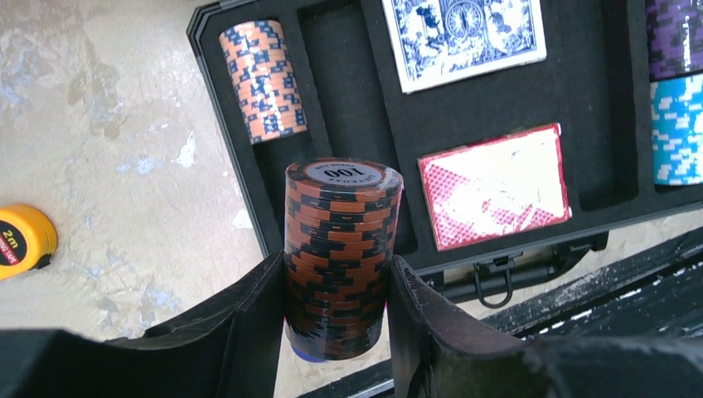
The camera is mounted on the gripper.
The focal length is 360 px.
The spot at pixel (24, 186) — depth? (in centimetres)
Approx. 30 centimetres.
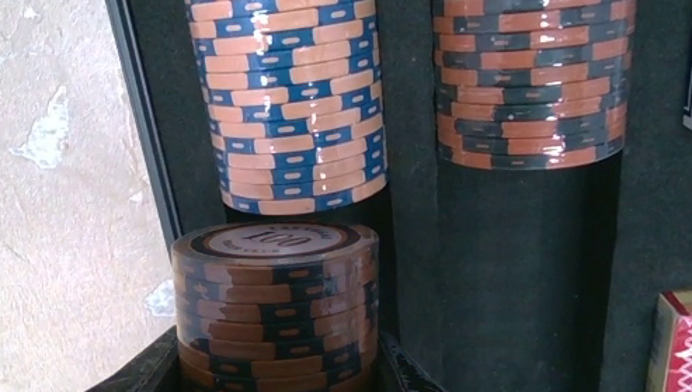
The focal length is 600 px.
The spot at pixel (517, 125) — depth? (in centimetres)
Approx. 12 centimetres.
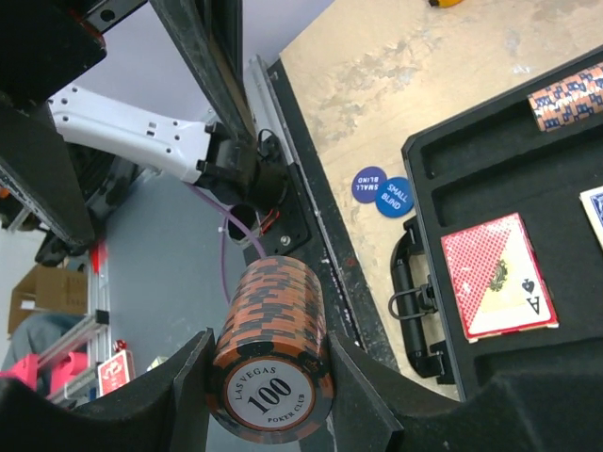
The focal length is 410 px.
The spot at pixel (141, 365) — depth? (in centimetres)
Approx. 69 centimetres.
